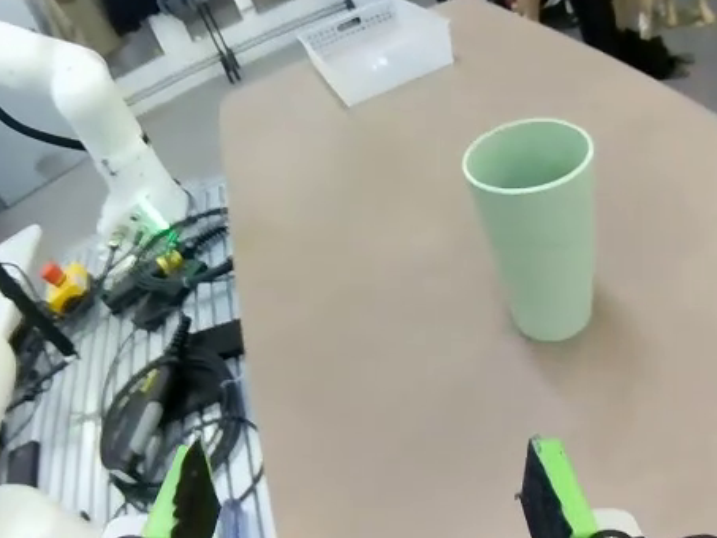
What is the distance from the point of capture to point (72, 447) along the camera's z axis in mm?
741

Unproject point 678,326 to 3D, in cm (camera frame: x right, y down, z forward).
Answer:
(25.2, 4.5, 40.3)

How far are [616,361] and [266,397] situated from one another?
298 millimetres

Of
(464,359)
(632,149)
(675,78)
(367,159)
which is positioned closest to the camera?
(464,359)

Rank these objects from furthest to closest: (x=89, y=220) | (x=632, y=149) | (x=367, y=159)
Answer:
(x=89, y=220), (x=367, y=159), (x=632, y=149)

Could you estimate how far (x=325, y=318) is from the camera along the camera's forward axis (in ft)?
1.79

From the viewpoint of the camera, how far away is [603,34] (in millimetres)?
2020

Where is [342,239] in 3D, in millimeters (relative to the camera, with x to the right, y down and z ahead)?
(-18, -32, 633)

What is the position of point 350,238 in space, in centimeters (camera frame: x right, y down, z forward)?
(-0.9, -3.4, 63.0)

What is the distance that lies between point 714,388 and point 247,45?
4209 mm

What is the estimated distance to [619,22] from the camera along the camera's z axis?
2.20 meters

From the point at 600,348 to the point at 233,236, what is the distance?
47.0cm

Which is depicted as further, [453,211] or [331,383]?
[453,211]

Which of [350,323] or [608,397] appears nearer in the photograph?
[608,397]

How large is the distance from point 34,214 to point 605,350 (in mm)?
3936

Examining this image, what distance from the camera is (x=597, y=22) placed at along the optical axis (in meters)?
1.99

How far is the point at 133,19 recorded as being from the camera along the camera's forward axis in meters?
3.60

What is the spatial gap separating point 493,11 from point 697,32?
220.7 centimetres

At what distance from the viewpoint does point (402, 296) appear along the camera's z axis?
21.10 inches

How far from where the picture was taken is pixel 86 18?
3.43m

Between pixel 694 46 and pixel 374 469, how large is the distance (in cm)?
285.2

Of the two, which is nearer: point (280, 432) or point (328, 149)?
point (280, 432)

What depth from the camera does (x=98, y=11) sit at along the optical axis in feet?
11.43
